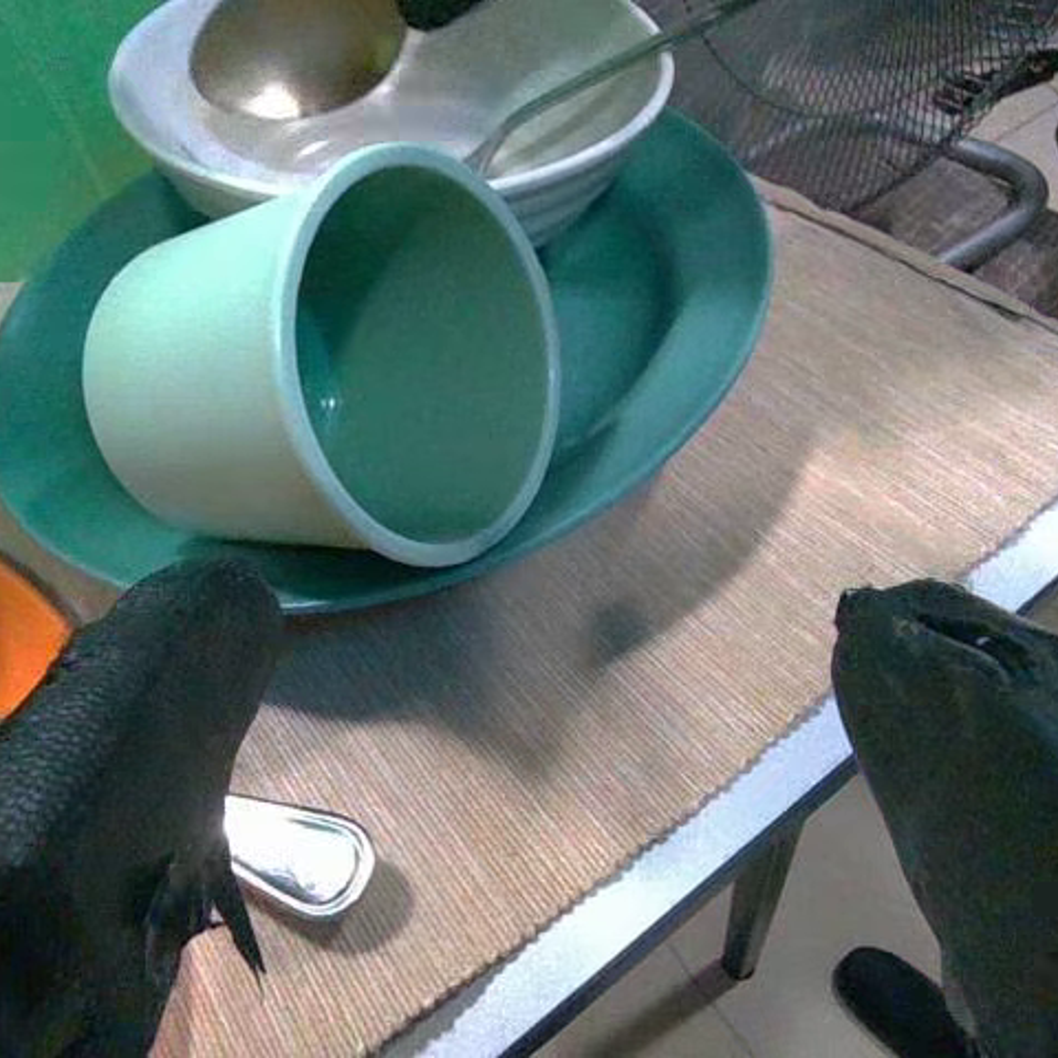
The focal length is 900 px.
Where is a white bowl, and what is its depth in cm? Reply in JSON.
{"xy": [477, 67], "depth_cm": 28.4}
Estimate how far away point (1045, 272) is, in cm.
62.7
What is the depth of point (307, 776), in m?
0.199
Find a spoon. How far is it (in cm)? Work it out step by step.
Pixel: (276, 60)
Opposite edges: (190, 60), (393, 60)
Apparent span = 393 - 190 = 203 px
Physical span: about 6.5 cm
Depth = focal length * physical span / apparent span = 900 * 6.5 / 203 = 28.8 cm
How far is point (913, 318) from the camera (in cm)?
24.6
